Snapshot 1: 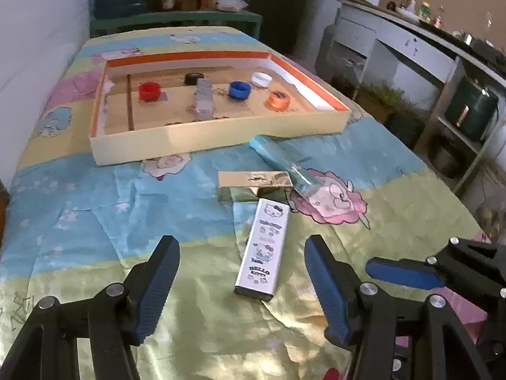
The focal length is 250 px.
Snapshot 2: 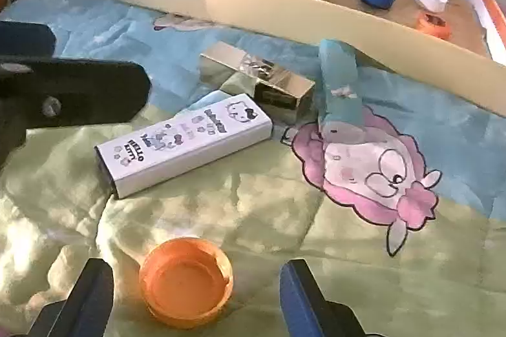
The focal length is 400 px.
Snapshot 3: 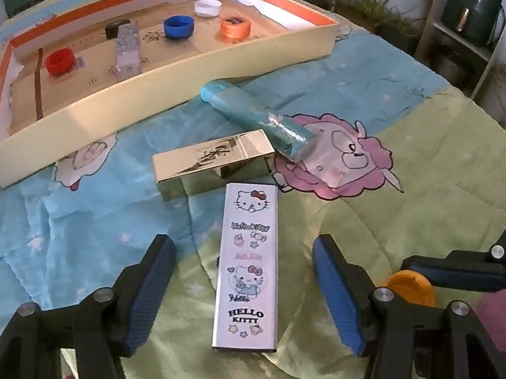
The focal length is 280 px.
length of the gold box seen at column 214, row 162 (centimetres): 6
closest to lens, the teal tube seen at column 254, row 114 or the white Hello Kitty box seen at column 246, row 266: white Hello Kitty box
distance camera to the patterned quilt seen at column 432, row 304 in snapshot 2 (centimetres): 13
